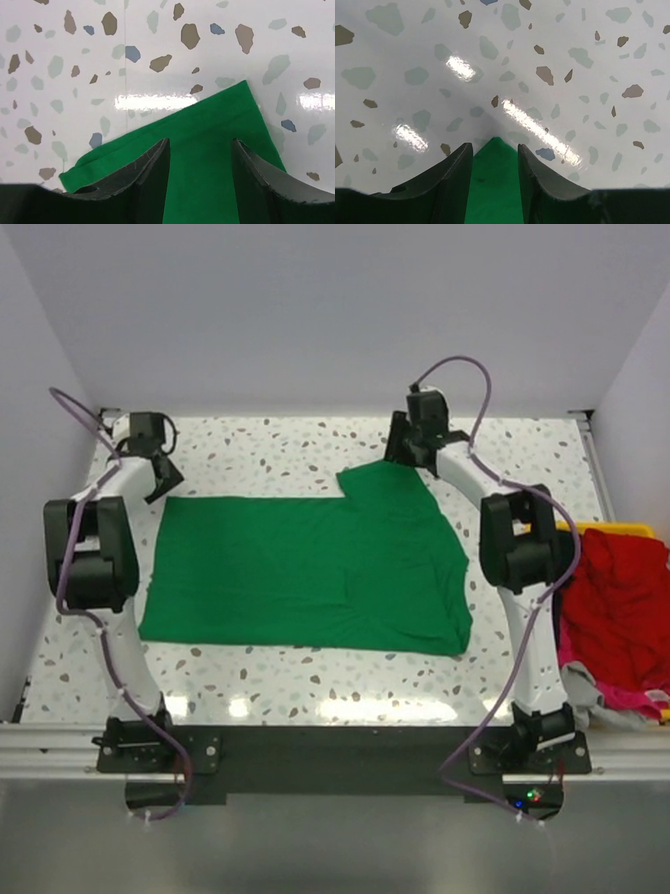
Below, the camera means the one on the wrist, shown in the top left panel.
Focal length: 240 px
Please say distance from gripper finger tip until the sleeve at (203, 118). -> 3.5 centimeters
